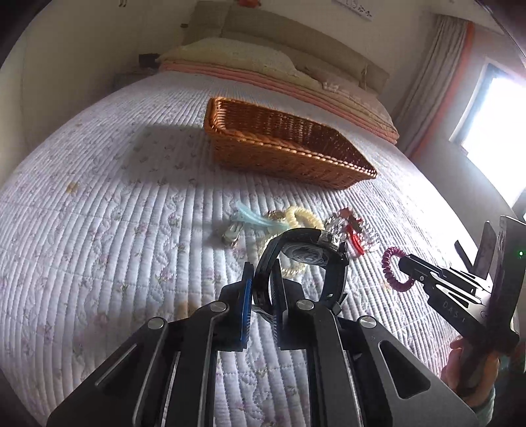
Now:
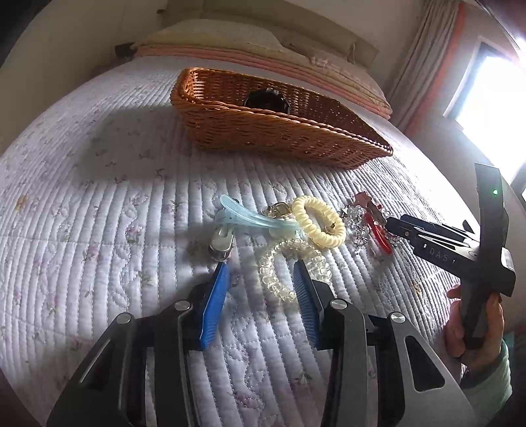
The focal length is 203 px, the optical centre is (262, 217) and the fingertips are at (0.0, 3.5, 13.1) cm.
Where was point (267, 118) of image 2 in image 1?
[273, 148]
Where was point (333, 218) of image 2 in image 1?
[317, 224]
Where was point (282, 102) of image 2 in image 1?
[288, 131]
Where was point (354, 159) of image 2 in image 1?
[343, 181]
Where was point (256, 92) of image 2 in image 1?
[268, 122]
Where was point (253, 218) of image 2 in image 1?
[257, 219]
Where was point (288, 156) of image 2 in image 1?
[288, 176]
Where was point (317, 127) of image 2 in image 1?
[310, 156]
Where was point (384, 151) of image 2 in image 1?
[369, 175]
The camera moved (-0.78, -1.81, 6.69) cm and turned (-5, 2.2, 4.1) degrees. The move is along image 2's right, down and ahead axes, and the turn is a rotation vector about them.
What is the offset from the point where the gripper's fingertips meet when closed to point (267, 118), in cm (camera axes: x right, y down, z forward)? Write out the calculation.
In image 1: (273, 148)
Lens distortion: too large to triangulate
Depth: about 15.3 cm
Right of the camera: about 0.4 cm
Down from the camera: about -8.1 cm
From the fingertips = (right, down, depth) - fingertips = (0.4, -8.1, 15.3) - (0.0, 3.5, 13.1) = (0.4, -11.6, 2.2) cm
Is that point where the fingertips would close? no
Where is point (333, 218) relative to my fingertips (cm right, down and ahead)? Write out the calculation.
In image 1: (317, 224)
Lens distortion: too large to triangulate
Depth: about 17.9 cm
Right of the camera: about 6.5 cm
Down from the camera: about 0.1 cm
From the fingertips = (right, down, depth) - fingertips = (6.5, 0.1, 17.9) - (0.0, 3.5, 13.1) = (6.5, -3.4, 4.8) cm
Is that point where the fingertips would close? no
